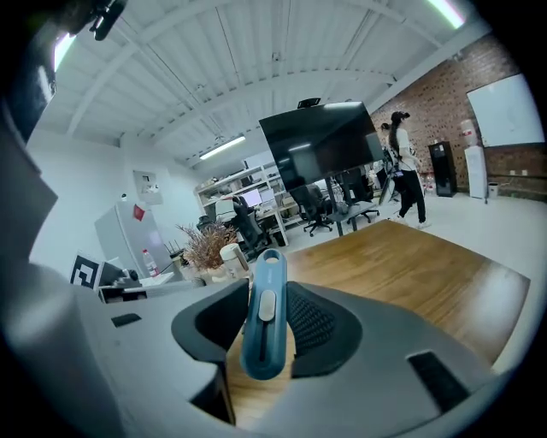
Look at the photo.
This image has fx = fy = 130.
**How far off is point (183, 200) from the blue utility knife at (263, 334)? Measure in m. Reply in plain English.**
Around 3.17 m.

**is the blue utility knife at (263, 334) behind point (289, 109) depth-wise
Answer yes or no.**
no

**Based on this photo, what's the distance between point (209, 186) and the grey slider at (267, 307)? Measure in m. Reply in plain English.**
~3.55 m

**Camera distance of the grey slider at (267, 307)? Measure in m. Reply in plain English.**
The camera is 0.09 m from the grey slider at (267, 307).

